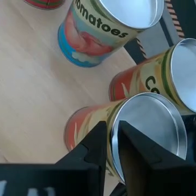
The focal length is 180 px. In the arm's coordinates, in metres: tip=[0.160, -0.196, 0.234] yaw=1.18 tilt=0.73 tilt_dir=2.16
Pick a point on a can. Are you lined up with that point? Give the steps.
Can: pixel (151, 128)
Spot straight below the gripper: (75, 134)
Gap right in the image ≈ 0.032 m
Gap up in the image ≈ 0.002 m
Image right, in the arm's axes = (cos(yaw), sin(yaw)) = (cos(1.18), sin(1.18)) = (0.381, 0.925)
Image up, in the arm's axes = (-sin(yaw), cos(yaw)) = (-0.925, 0.381)
Move = gap right × image right + gap up × image up = 0.032 × (0.381, 0.925) + 0.002 × (-0.925, 0.381) = (0.010, 0.030) m
Goal = tip + move = (0.160, -0.196) + (0.010, 0.030) = (0.170, -0.166) m
Distance to move = √(0.010² + 0.030²) = 0.032 m
Lined up (within 0.02 m)? 0.032 ≥ 0.02, so no
